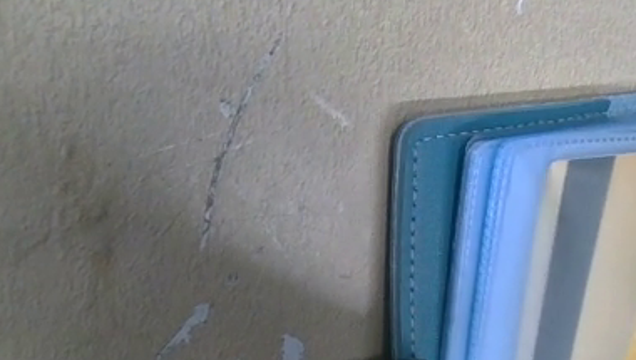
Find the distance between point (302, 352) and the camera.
14 centimetres.
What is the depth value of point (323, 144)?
Estimated at 13 centimetres.
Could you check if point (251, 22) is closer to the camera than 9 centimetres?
no
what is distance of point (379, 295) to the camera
About 14 centimetres.
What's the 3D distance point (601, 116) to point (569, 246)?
The distance is about 3 centimetres.
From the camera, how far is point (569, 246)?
It's 15 centimetres away.
